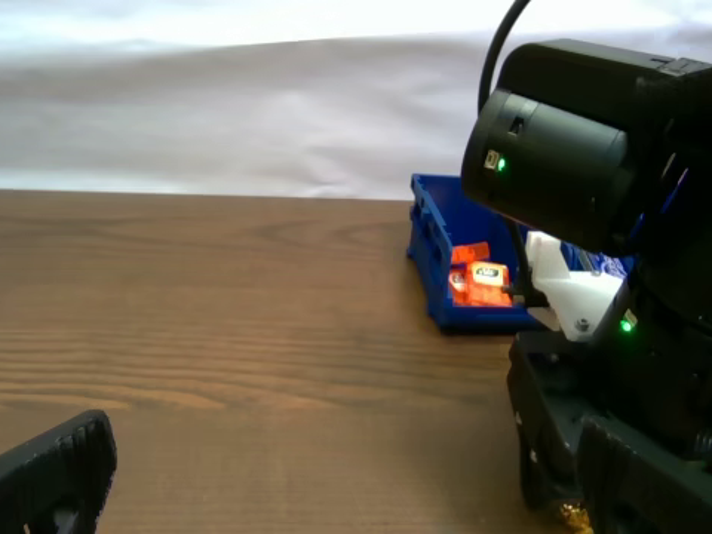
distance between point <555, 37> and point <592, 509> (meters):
0.570
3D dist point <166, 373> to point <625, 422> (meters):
0.283
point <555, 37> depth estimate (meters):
0.539
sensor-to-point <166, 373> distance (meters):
0.339
